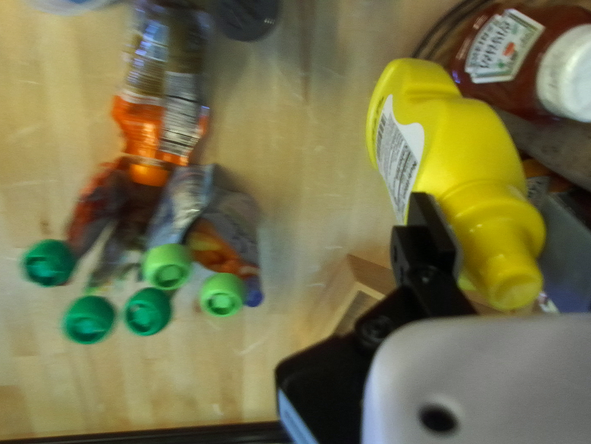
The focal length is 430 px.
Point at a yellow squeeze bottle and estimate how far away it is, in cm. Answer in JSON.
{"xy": [437, 139], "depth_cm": 16.7}
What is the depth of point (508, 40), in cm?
28.7
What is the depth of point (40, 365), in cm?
49.3
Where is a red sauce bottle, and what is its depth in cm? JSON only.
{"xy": [546, 62], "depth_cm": 25.3}
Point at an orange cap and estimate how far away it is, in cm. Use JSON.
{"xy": [147, 174], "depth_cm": 38.5}
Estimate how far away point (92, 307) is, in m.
0.287
